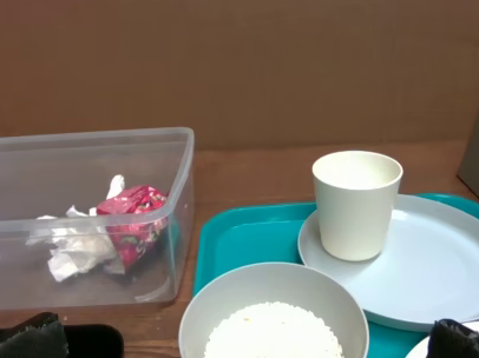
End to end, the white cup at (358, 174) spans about 10 cm.
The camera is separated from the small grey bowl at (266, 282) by 30 cm.
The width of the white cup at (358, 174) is 6 cm.
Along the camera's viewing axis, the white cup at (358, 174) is 36 cm out.
